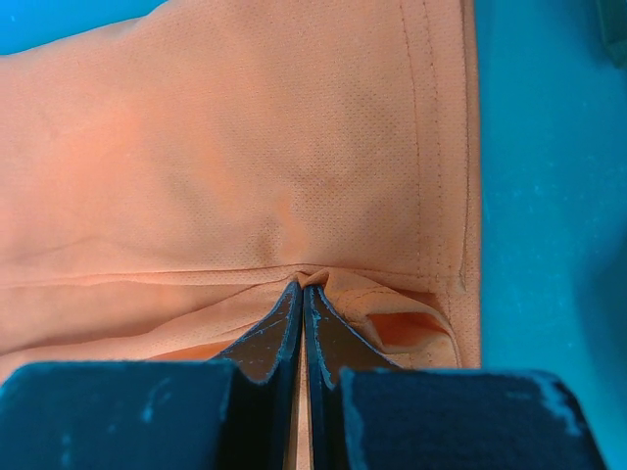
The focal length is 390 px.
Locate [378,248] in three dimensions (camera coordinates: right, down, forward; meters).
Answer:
(0.023, 0.004, 0.137)

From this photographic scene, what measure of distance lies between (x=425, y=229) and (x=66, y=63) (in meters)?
0.161

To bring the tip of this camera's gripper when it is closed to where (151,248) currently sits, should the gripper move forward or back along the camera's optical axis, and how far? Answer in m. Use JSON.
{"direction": "forward", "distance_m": 0.021}

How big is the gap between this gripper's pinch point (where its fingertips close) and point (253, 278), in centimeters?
2.3

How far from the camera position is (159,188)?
0.534 feet

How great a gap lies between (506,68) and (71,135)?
17.7 cm

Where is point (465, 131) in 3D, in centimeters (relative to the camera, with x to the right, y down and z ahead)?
(4.8, -3.4, 12.1)

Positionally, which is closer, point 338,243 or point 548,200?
point 548,200

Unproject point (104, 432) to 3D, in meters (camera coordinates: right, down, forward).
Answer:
(-0.017, 0.015, 0.030)

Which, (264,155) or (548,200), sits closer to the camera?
(548,200)

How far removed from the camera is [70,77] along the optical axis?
0.160 m

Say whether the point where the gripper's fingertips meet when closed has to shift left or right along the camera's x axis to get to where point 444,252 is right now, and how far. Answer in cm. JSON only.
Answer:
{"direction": "right", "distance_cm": 4.9}

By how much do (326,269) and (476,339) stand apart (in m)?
0.058

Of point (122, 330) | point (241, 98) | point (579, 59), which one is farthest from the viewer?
point (122, 330)

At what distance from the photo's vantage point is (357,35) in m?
0.124

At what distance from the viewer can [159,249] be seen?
0.169 meters

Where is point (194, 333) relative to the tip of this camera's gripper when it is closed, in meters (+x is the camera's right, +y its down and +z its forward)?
(-0.048, 0.022, 0.019)

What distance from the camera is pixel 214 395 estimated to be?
0.106ft

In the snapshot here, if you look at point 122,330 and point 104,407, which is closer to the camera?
point 104,407

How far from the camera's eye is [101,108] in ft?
0.529

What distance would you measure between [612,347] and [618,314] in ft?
0.037

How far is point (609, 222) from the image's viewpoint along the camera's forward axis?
11.4 centimetres

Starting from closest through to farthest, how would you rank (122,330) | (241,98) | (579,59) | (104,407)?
1. (104,407)
2. (579,59)
3. (241,98)
4. (122,330)

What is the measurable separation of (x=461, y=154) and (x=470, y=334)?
0.062 metres

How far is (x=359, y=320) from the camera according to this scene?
0.133 m

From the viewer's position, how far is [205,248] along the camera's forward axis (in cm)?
16.0

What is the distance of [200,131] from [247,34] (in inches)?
1.59
